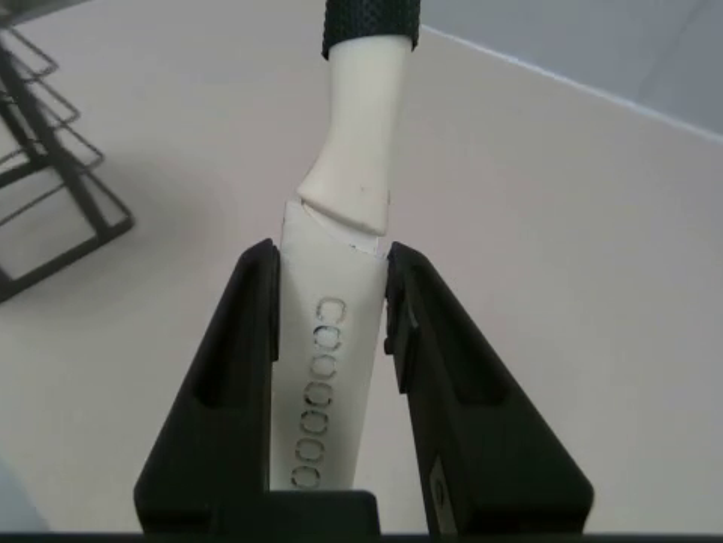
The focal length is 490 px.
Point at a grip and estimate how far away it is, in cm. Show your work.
Position in the image: (356, 24)
Endpoints: (324, 29), (417, 29)
Apparent size = 417 - 324 = 93 px
Actual size ≈ 2.1 cm
Distance from the camera = focal length · actual size / apparent size = 490 · 2.1 / 93 = 11.1 cm
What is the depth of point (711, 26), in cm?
42.9
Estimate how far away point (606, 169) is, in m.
0.410
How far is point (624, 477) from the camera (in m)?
0.255
